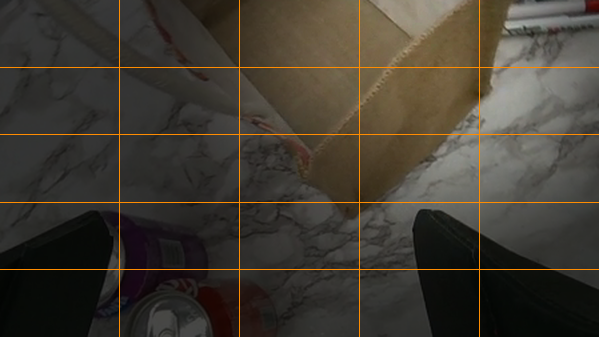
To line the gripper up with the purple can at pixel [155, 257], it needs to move seventy-two millimetres left.
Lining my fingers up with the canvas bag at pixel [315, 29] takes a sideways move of thirty-three millimetres right.
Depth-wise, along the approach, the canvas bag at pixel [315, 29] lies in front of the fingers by two hundred sixty-seven millimetres.
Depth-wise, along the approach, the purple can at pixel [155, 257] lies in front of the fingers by seventy-eight millimetres.
